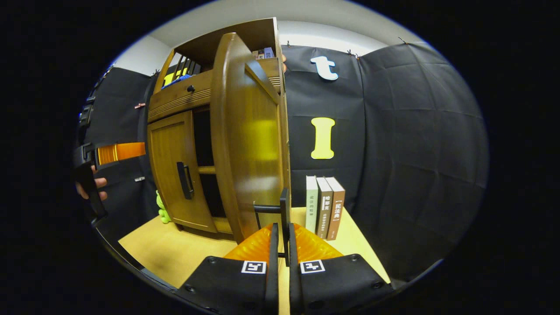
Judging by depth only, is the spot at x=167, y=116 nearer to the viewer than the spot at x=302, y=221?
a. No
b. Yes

b.

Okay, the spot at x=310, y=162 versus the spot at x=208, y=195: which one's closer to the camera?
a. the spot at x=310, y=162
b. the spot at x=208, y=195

b.

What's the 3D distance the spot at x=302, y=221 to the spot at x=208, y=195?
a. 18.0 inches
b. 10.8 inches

a.

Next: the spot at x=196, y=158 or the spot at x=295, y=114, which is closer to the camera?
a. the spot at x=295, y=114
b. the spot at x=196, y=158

b.

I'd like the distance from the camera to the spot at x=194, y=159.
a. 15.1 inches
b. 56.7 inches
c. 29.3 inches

a.

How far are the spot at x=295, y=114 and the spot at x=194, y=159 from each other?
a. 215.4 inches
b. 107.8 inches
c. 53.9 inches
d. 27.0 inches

d.

